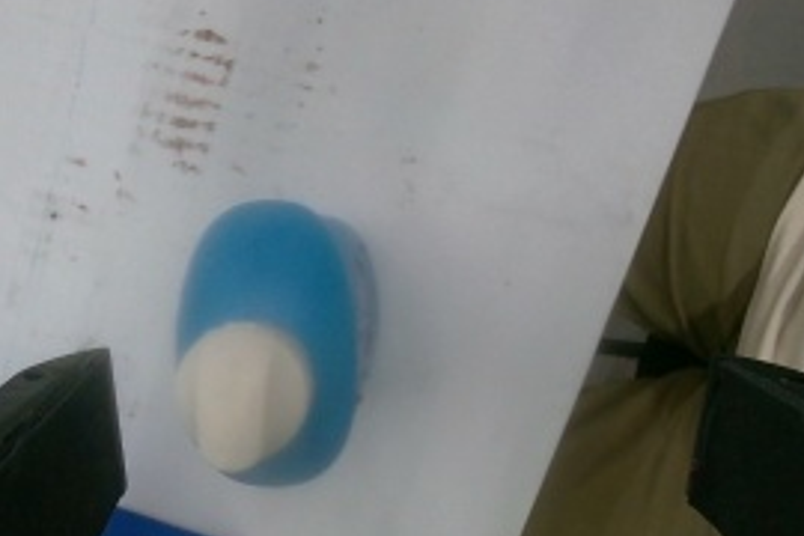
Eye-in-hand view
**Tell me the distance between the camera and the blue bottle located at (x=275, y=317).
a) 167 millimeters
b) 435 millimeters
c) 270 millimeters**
a

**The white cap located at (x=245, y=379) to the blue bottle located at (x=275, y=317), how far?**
25 millimeters

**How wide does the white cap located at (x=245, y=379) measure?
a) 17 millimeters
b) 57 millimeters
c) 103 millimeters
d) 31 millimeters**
d

